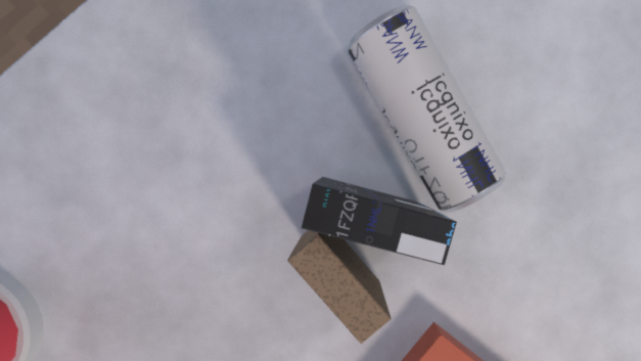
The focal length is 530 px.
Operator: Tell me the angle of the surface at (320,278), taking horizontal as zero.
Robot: 0°
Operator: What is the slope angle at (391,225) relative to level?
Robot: 0°
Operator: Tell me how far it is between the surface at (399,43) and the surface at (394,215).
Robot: 129 millimeters
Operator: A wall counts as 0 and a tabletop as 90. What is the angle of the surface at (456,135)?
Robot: 81°
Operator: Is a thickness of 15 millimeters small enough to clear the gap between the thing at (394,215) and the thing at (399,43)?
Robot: nope
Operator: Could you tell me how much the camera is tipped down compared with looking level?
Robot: 87°
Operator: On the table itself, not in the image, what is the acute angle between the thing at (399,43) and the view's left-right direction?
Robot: 59°
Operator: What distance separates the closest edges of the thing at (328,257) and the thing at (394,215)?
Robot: 5 millimeters
